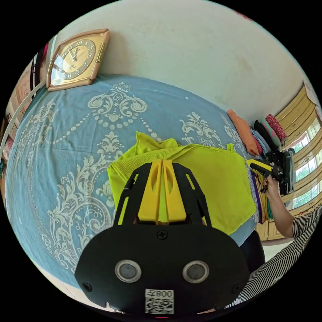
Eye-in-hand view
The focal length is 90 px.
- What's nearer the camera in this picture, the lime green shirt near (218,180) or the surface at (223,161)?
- The lime green shirt near (218,180)
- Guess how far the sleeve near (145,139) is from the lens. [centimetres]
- 27.5 centimetres
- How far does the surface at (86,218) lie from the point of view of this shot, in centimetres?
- 16.8 centimetres
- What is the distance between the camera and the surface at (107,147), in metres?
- 0.259 metres
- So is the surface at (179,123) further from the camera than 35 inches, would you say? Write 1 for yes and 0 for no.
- 0
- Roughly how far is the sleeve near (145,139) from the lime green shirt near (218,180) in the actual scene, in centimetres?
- 32.7 centimetres
